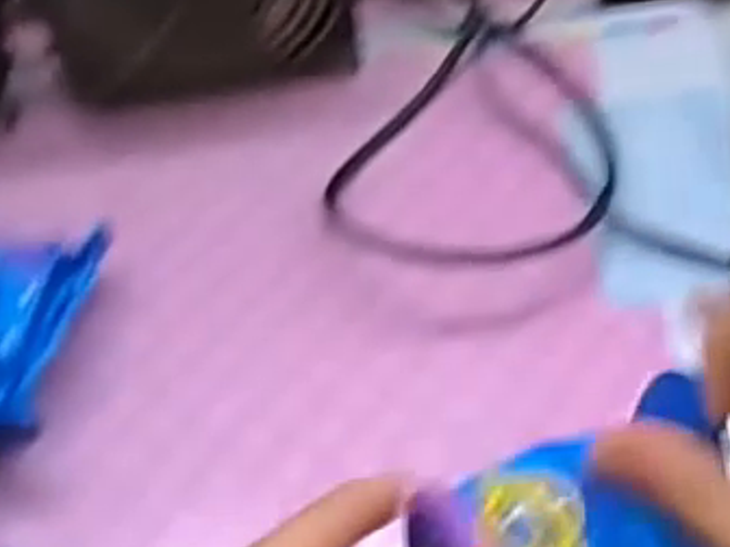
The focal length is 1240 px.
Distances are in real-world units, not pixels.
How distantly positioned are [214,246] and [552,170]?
13.3 cm

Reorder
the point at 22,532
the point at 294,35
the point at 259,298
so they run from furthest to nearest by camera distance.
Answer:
1. the point at 294,35
2. the point at 259,298
3. the point at 22,532

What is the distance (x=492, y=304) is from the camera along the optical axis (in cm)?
45.6

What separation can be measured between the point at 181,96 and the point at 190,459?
177 millimetres

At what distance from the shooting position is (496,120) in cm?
51.0

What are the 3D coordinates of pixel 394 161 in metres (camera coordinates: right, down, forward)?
(0.012, -0.045, 0.499)

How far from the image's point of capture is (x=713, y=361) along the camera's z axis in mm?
309

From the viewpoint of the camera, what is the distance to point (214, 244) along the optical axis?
0.49m

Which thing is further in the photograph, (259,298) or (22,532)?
(259,298)

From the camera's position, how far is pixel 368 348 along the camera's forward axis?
1.483 feet

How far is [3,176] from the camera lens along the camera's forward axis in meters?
0.51

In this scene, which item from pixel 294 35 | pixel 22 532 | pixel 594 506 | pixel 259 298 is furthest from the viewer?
pixel 294 35

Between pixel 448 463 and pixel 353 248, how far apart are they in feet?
0.32

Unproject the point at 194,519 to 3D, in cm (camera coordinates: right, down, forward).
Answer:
(-5.2, 7.7, 41.9)

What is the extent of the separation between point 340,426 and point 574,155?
146 millimetres

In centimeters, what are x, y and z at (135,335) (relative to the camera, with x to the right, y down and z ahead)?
(-7.9, 2.1, 46.9)

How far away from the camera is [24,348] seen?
0.44 meters

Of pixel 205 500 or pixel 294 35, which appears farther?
pixel 294 35

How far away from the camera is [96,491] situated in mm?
431

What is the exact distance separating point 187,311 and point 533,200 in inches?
5.27

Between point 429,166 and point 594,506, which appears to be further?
point 429,166

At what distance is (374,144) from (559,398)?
0.451 ft

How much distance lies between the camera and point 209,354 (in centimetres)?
46.1
